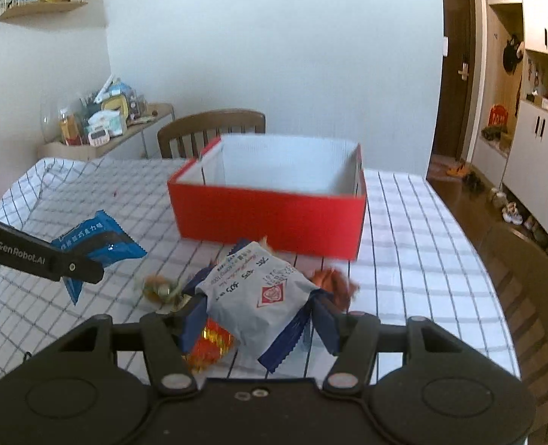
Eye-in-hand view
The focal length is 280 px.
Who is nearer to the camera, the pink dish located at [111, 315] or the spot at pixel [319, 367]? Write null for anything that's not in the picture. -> null
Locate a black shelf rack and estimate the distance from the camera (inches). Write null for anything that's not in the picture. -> null
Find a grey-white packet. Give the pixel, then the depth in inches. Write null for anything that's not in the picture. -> [259, 299], 5.3 inches
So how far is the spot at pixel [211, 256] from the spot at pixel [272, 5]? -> about 44.1 inches
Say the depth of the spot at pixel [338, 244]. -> about 14.9 inches
